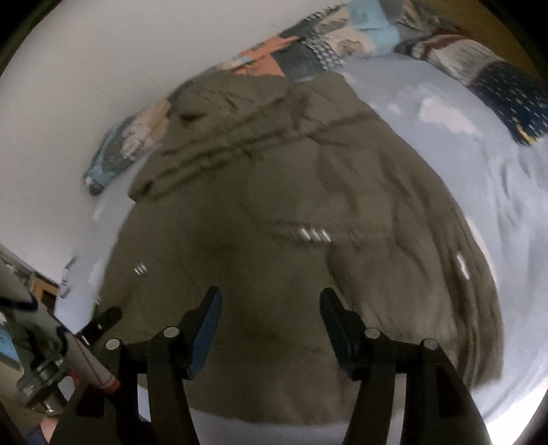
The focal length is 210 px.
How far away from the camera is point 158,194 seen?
36.5 cm

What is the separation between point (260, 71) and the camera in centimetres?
49.2

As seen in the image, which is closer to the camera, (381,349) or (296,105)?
(381,349)

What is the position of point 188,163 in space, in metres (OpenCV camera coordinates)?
(-0.139, -0.124, 0.324)

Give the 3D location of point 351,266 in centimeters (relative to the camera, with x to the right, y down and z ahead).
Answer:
(6.8, 2.5, 16.4)

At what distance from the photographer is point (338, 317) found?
3.37 inches

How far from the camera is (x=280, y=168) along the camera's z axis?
0.255 meters

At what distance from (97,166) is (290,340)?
110.2 centimetres

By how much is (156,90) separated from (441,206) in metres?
1.345

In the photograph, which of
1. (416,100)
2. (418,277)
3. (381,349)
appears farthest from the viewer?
(416,100)

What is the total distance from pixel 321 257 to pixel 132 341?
0.270 metres

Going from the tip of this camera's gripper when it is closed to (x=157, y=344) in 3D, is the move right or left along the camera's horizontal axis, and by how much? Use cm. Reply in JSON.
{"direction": "left", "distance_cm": 4.5}

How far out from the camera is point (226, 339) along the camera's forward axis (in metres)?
0.178

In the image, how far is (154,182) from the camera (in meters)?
0.350

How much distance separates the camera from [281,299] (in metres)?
0.173

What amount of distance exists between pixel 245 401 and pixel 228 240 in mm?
167

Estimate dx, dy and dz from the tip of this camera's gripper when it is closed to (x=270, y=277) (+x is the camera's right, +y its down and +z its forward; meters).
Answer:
(-0.001, 0.000, 0.058)

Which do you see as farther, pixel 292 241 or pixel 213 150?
pixel 213 150

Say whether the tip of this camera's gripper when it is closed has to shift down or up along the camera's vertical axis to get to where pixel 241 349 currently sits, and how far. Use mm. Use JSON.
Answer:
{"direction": "down", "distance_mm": 65}

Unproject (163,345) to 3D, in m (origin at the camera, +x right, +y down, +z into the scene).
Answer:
(-0.041, 0.042, 0.066)

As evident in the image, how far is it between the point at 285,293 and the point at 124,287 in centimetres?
27.3

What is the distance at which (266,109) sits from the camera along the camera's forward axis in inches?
12.15

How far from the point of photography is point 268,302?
0.580 ft

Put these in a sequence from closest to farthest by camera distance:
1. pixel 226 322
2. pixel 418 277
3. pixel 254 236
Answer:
1. pixel 418 277
2. pixel 226 322
3. pixel 254 236

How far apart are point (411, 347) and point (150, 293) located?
0.284 metres

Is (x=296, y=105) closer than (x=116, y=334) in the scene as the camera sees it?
No

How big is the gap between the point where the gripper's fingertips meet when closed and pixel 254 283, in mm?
63
